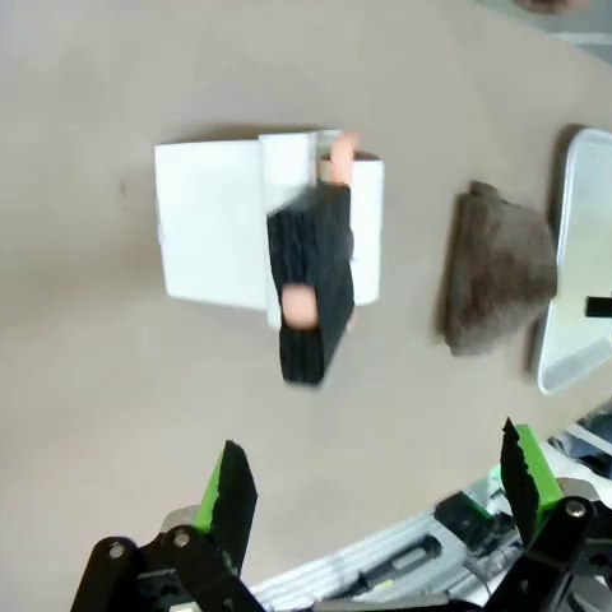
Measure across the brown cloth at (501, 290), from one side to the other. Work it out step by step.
Actual size ≈ 14.4 cm
Opposite edges: (497, 343), (510, 205)
Size in pixels = √((510 - 497)² + (343 - 205)²) = 139 px
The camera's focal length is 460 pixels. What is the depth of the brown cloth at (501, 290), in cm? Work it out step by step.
Distance from the camera = focal length × actual size / size in pixels = 460 × 14.4 / 139 = 47.7 cm
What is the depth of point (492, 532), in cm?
88.5
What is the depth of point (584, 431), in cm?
217.8
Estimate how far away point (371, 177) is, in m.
0.28
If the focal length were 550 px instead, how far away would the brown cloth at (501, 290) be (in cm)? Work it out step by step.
Distance from the camera = focal length × actual size / size in pixels = 550 × 14.4 / 139 = 57.0 cm
